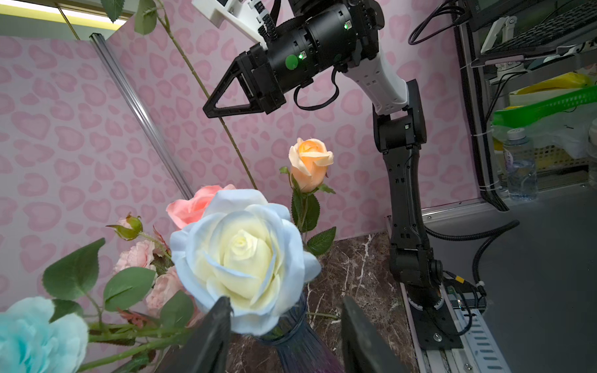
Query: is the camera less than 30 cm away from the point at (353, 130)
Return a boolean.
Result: False
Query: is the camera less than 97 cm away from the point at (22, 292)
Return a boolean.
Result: True
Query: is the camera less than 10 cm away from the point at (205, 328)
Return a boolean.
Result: True
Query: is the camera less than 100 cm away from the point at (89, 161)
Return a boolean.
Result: True
